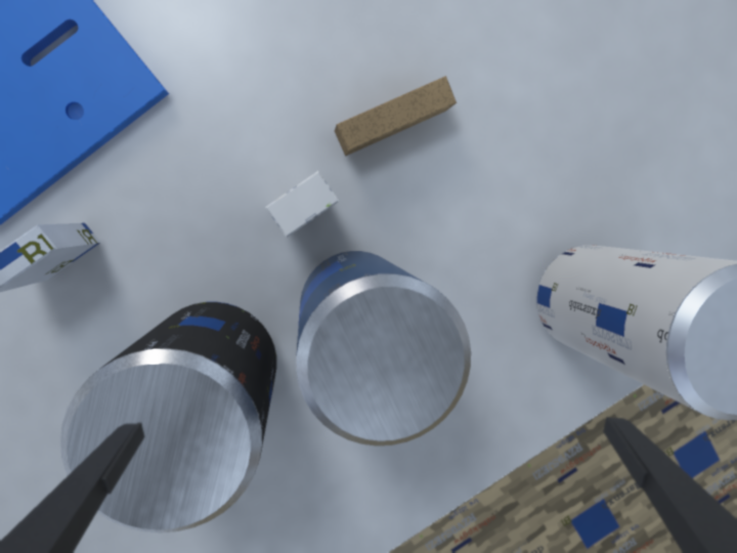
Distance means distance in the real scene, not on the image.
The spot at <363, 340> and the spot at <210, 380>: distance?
About 2.4 in.

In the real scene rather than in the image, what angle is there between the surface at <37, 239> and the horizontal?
About 1°.

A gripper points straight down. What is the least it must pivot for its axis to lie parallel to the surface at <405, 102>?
About 90°.

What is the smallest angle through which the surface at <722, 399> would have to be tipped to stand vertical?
About 90°.

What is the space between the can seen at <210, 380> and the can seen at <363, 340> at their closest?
About 0.8 in.

